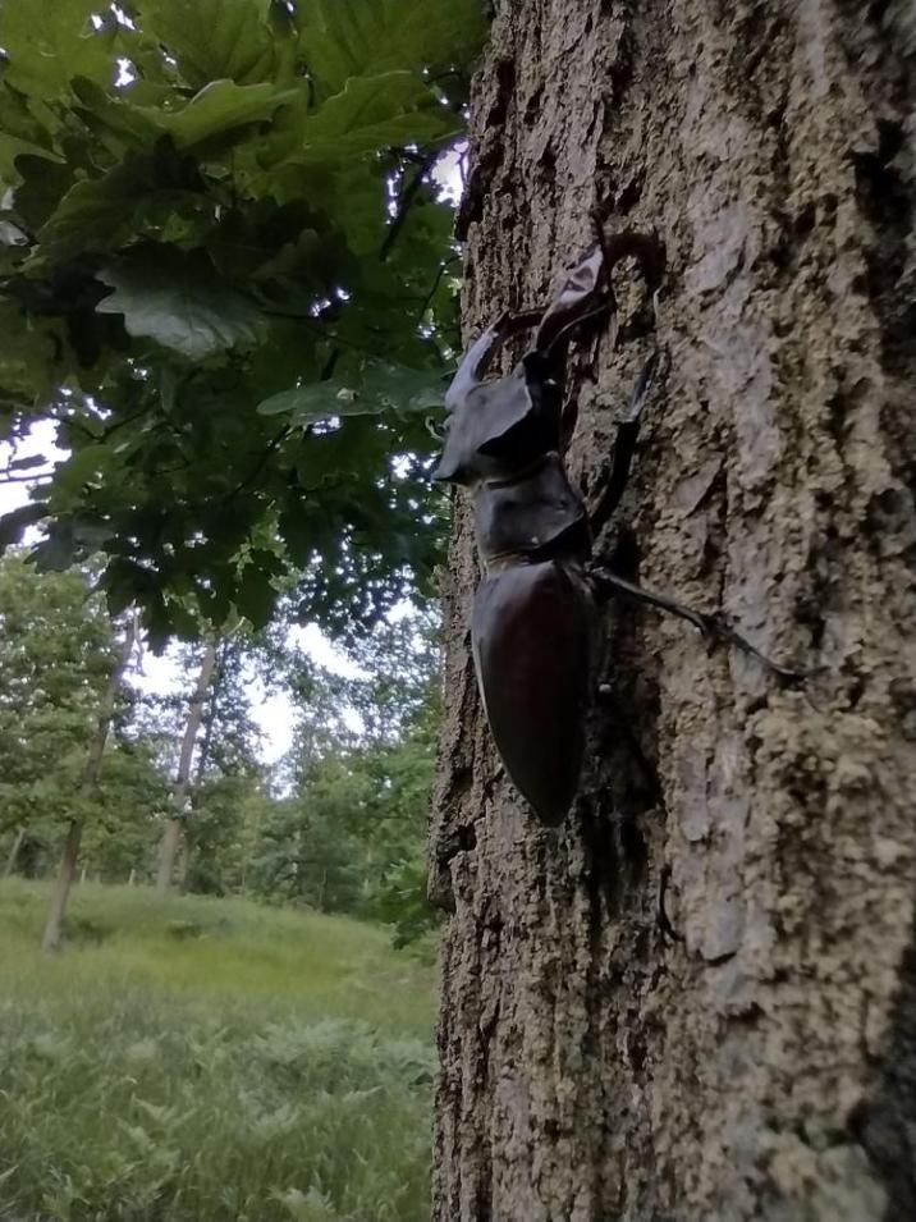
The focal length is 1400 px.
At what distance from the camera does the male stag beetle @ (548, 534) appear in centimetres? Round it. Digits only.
15
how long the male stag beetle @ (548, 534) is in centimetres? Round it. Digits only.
6
